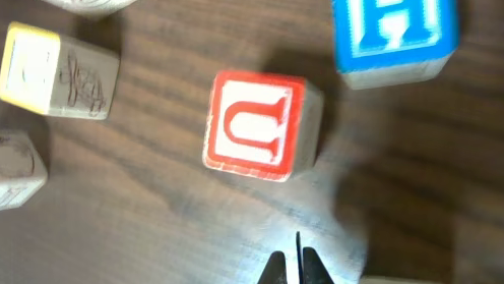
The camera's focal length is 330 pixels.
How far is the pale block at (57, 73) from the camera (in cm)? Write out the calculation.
True size ~ 3.2 cm
Edge pixels: (47, 114), (67, 36)
Apparent size = sqrt((67 - 47)**2 + (114 - 36)**2) = 81 px
Distance from the camera = focal length * true size / apparent size = 330 * 3.2 / 81 = 13.0 cm
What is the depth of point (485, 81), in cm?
10.9
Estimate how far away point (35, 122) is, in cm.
17.3
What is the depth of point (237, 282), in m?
0.139
